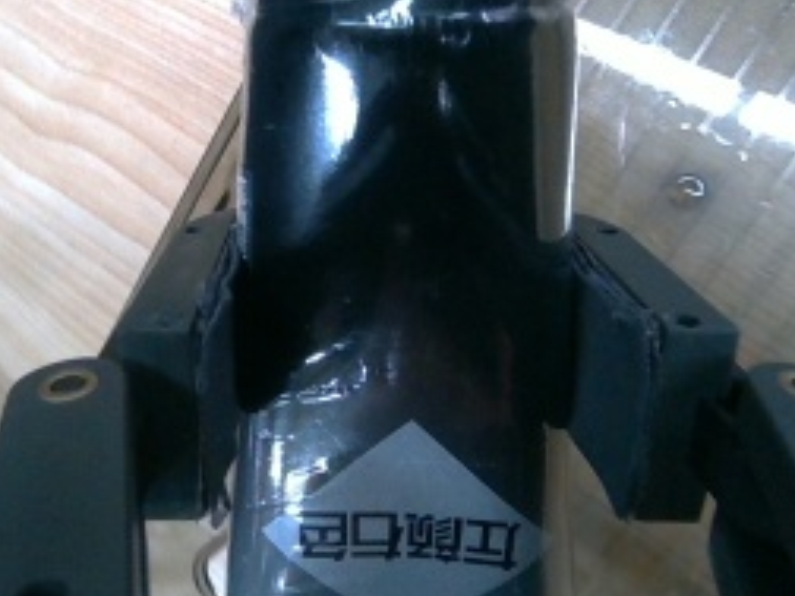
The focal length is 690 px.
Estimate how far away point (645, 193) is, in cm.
17.0
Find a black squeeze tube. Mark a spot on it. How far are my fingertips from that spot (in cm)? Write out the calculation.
Where the fingertips would meet: pixel (390, 263), depth ≈ 11.2 cm
Black squeeze tube: pixel (408, 77), depth ≈ 7.6 cm
Forward = object depth - fingertip depth = 7.6 - 11.2 = -3.6 cm
Right of the fingertips ≈ -0.1 cm
Down from the fingertips ≈ -2.3 cm
Total distance = √(forward² + right² + down²) = √((-3.6)² + (-0.1)² + (-2.3)²) = 4.3 cm
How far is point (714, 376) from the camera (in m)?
0.071
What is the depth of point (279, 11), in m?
0.079
